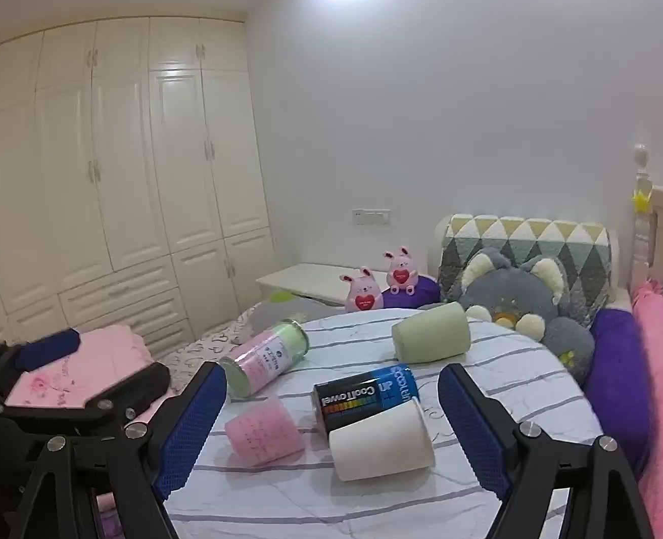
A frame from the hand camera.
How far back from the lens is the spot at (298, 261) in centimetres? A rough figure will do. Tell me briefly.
Approximately 218 cm.
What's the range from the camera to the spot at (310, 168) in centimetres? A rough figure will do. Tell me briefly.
Maybe 185 cm.
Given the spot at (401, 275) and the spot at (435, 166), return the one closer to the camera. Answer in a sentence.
I'd say the spot at (401, 275).
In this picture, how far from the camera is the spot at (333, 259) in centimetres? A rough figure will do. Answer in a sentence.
It's roughly 192 cm from the lens.
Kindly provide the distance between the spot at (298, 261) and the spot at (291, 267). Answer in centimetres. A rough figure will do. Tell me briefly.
10 cm or so.
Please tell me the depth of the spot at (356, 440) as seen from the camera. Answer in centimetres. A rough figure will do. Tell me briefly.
About 24 cm from the camera.
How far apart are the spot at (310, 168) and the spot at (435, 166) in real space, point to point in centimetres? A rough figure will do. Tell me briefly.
approx 83 cm
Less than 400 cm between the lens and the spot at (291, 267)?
yes
